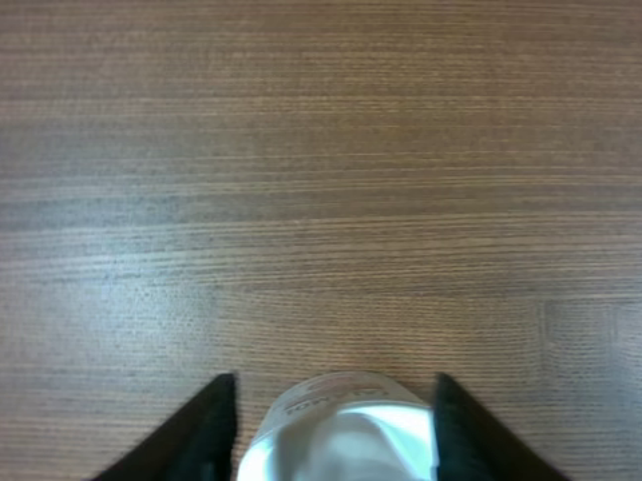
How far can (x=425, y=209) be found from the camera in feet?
0.747

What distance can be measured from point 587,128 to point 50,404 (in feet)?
1.028

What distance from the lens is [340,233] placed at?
22.6 centimetres

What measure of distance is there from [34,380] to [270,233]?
134 millimetres

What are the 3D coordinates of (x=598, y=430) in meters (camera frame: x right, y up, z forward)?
(0.137, -0.094, 0.207)

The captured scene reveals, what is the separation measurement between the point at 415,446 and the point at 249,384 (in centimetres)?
11.5

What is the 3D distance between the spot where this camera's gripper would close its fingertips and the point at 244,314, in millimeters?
130

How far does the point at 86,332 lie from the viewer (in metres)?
0.217

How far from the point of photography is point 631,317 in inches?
8.52

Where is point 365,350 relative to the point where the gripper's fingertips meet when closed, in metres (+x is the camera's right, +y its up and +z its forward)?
(0.019, -0.021, 0.120)

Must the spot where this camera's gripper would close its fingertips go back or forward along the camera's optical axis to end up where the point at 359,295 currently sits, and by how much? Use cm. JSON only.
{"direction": "forward", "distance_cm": 12.4}

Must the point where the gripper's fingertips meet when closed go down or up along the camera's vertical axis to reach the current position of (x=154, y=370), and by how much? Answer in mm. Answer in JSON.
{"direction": "down", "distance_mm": 29}

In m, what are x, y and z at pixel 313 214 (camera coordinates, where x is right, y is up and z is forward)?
(-0.004, 0.014, 0.228)

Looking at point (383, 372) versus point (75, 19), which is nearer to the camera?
point (383, 372)

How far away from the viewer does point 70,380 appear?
0.213 metres

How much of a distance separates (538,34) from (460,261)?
14.4cm

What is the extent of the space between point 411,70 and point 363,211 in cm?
8.7

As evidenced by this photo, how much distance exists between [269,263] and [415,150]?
0.099m

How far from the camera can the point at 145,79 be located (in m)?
0.242

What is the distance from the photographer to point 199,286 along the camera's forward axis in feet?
0.725

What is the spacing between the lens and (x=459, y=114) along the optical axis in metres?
0.237

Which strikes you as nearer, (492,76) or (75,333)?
(75,333)

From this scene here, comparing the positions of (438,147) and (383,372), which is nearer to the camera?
(383,372)

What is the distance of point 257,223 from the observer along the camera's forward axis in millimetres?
227

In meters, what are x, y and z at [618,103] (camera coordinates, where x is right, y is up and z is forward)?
(0.169, 0.078, 0.238)
